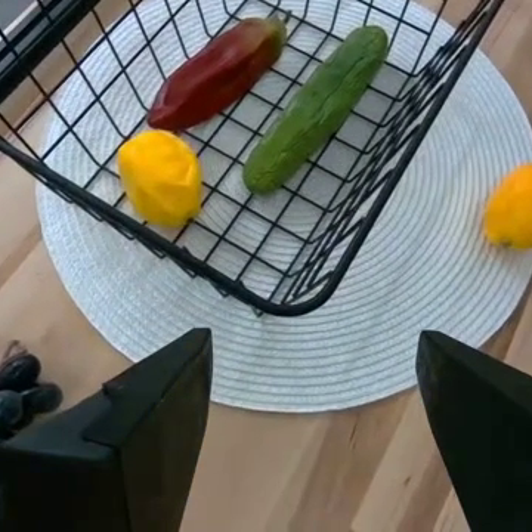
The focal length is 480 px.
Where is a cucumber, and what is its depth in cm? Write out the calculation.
Position in the image: (325, 101)
Edge pixels: (297, 94), (338, 128)
Size in the image = √((338 - 297)² + (128 - 94)²) = 53 px
Physical size ≈ 3.7 cm
Distance = focal length · physical size / size in the image = 480 · 3.7 / 53 = 33.5 cm
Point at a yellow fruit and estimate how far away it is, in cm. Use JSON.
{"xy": [529, 201], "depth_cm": 30.8}
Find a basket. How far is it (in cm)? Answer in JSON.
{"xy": [272, 246], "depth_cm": 33.0}
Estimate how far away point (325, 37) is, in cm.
39.0
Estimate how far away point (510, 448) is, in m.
0.07
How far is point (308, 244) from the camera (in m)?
0.33
